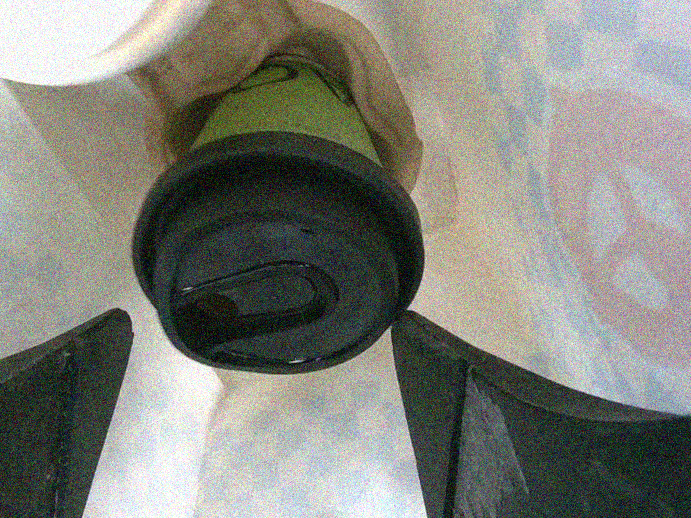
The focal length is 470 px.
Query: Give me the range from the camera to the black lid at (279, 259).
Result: roughly 11.9 centimeters
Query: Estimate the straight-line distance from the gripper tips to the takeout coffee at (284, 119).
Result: roughly 6.2 centimeters
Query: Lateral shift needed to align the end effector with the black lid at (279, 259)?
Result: 0.7 centimeters right
